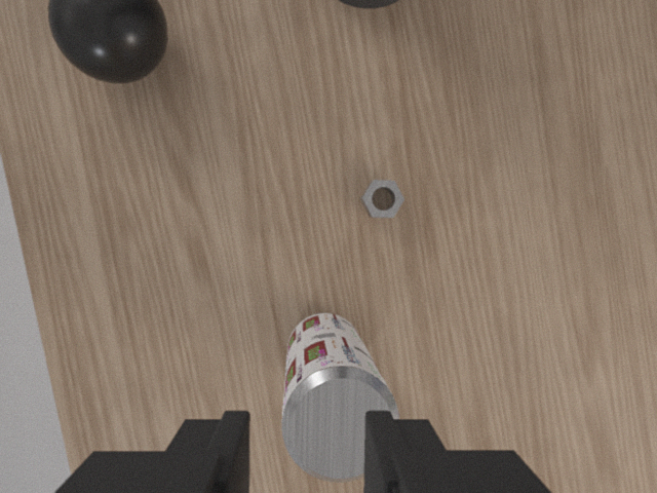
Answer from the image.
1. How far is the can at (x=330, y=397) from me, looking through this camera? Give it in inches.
That's 8.0 in.
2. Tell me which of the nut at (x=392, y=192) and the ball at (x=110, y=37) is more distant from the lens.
It would be the nut.
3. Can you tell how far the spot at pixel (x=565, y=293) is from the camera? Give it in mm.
Looks like 347 mm.
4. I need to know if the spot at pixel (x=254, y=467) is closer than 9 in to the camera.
No
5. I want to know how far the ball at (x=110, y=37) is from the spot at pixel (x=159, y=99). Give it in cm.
Looks like 6.4 cm.
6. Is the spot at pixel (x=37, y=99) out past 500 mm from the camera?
No
